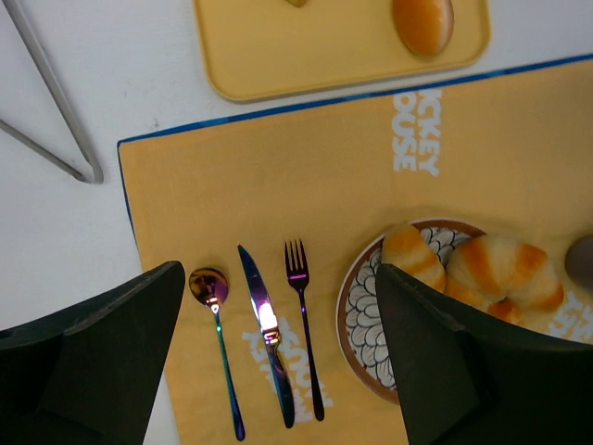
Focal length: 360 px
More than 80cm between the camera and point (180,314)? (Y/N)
N.

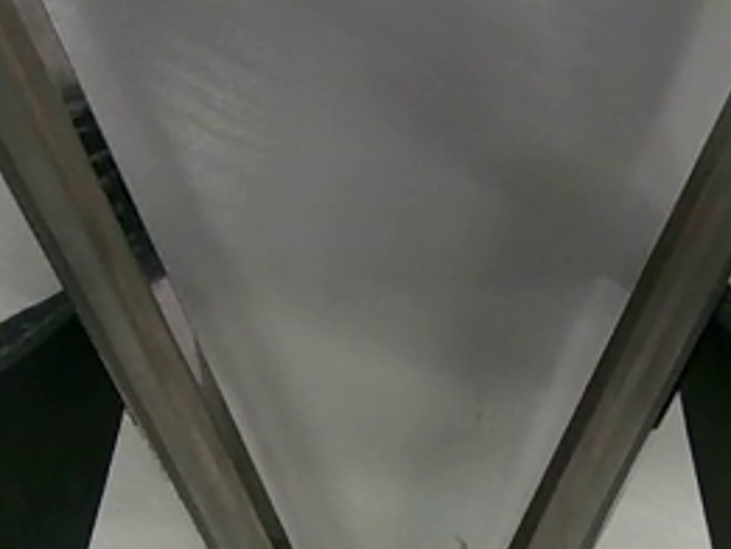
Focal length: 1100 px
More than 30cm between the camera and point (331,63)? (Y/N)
N.

